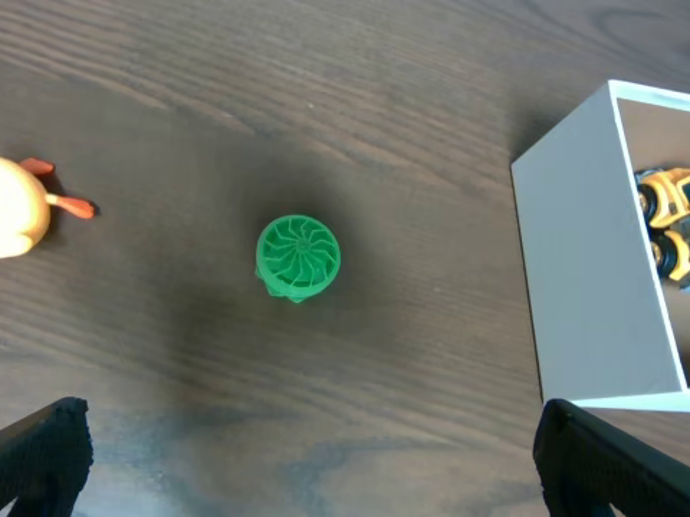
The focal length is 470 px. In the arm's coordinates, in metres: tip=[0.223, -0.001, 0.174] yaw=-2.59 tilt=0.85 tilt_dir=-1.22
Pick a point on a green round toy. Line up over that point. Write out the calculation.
Green round toy: pixel (298, 252)
Spot straight below the gripper: (233, 435)
Error right in the picture: about 0.031 m
Error up in the picture: about 0.103 m
Picture right, in the arm's axes = (cos(yaw), sin(yaw)) = (cos(-2.59), sin(-2.59)) = (-0.852, -0.524)
Picture up, in the arm's axes = (-sin(yaw), cos(yaw)) = (0.524, -0.852)
Move = error right * picture right + error up * picture up = 0.031 * (-0.852, -0.524) + 0.103 * (0.524, -0.852) = (0.028, -0.104) m
Target = tip + move = (0.223, -0.001) + (0.028, -0.104) = (0.251, -0.105) m
Length of the move = sqrt(0.028^2 + (-0.104)^2) = 0.108 m
Lined up to begin with (within 0.02 m)? 0.108 >= 0.02, so no
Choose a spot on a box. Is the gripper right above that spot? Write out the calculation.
Box: pixel (646, 346)
Spot straight below the gripper: (233, 435)
Error right in the picture: about 0.195 m
Error up in the picture: about 0.041 m
Picture right, in the arm's axes = (cos(yaw), sin(yaw)) = (cos(-2.59), sin(-2.59)) = (-0.852, -0.524)
Picture up, in the arm's axes = (-sin(yaw), cos(yaw)) = (0.524, -0.852)
Move = error right * picture right + error up * picture up = 0.195 * (-0.852, -0.524) + 0.041 * (0.524, -0.852) = (-0.145, -0.137) m
Target = tip + move = (0.223, -0.001) + (-0.145, -0.137) = (0.078, -0.138) m
Length of the move = sqrt((-0.145)^2 + (-0.137)^2) = 0.199 m
Lined up (within 0.02 m)? 0.199 >= 0.02, so no
